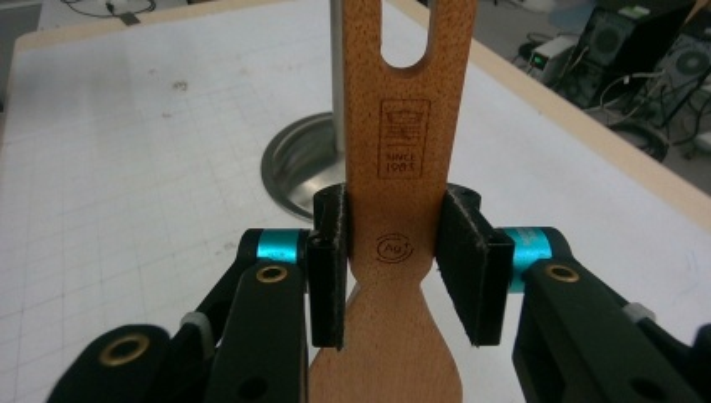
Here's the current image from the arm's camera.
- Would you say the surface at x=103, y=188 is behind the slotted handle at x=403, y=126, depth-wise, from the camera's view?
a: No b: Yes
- b
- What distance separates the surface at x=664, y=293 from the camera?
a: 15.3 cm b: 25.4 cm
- b
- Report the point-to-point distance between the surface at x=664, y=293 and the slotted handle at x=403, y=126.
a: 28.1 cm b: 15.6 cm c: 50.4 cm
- a
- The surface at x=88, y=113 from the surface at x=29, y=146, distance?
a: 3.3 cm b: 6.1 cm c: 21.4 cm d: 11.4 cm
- b
